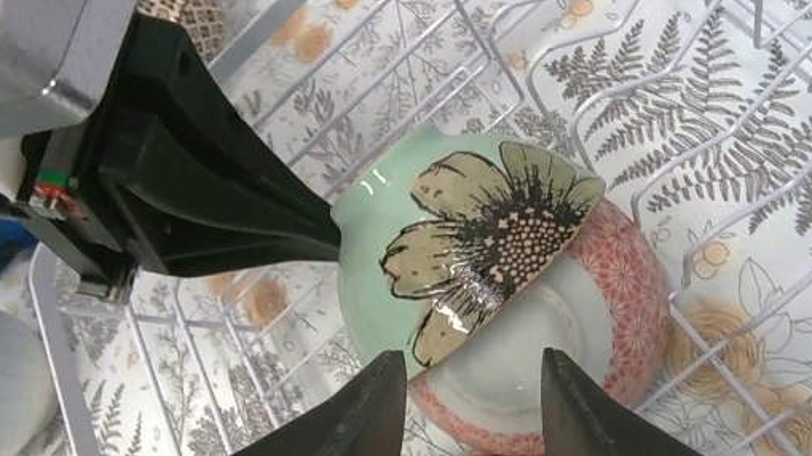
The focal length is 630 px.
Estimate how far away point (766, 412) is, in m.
0.249
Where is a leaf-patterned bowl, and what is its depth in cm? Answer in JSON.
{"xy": [453, 222], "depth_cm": 20.1}
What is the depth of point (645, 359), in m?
0.219
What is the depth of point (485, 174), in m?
0.205
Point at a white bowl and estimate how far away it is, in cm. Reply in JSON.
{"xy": [10, 389], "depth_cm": 38.3}
